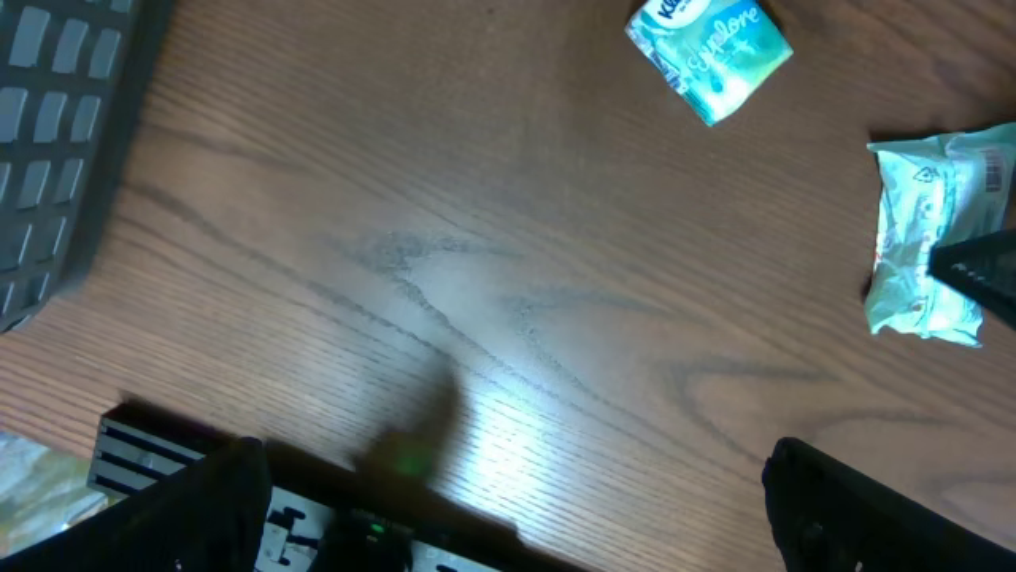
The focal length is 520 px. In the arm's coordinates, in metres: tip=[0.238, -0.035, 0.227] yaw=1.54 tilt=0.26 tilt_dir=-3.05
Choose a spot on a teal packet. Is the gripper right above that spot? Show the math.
Teal packet: pixel (715, 45)
Spot straight below the gripper: (520, 267)
Error right in the picture ≈ 0.100 m
Error up in the picture ≈ 0.125 m
Picture right, in the arm's axes = (cos(yaw), sin(yaw)) = (cos(1.54), sin(1.54)) = (0.031, 1.000)
Picture up, in the arm's axes = (-sin(yaw), cos(yaw)) = (-1.000, 0.031)
Move = error right × picture right + error up × picture up = 0.100 × (0.031, 1.000) + 0.125 × (-1.000, 0.031) = (-0.122, 0.104) m
Goal = tip + move = (0.238, -0.035) + (-0.122, 0.104) = (0.116, 0.069) m
Distance to move = √((-0.122)² + 0.104²) = 0.160 m
Lined up (within 0.02 m)? 0.160 ≥ 0.02, so no
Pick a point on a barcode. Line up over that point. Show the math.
Barcode: pixel (989, 188)
Spot straight below the gripper: (520, 267)
Error right in the picture ≈ 0.276 m
Error up in the picture ≈ 0.054 m
Picture right, in the arm's axes = (cos(yaw), sin(yaw)) = (cos(1.54), sin(1.54)) = (0.031, 1.000)
Picture up, in the arm's axes = (-sin(yaw), cos(yaw)) = (-1.000, 0.031)
Move = error right × picture right + error up × picture up = 0.276 × (0.031, 1.000) + 0.054 × (-1.000, 0.031) = (-0.045, 0.278) m
Goal = tip + move = (0.238, -0.035) + (-0.045, 0.278) = (0.193, 0.243) m
Distance to move = √((-0.045)² + 0.278²) = 0.282 m
Lined up already (within 0.02 m)? 0.282 ≥ 0.02, so no
